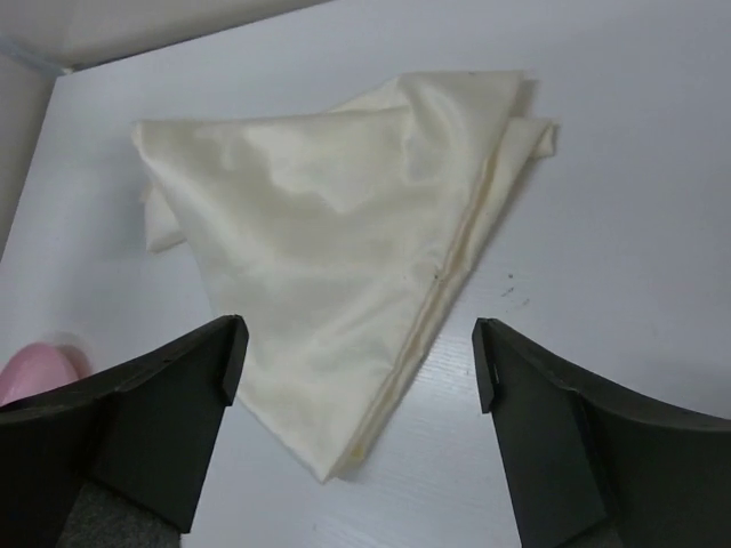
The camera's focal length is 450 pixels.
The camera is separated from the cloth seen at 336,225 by 40 cm.
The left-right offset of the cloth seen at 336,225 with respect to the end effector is 3 cm to the left.
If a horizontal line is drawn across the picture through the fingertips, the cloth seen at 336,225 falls above it.
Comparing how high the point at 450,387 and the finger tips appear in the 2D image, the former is lower.
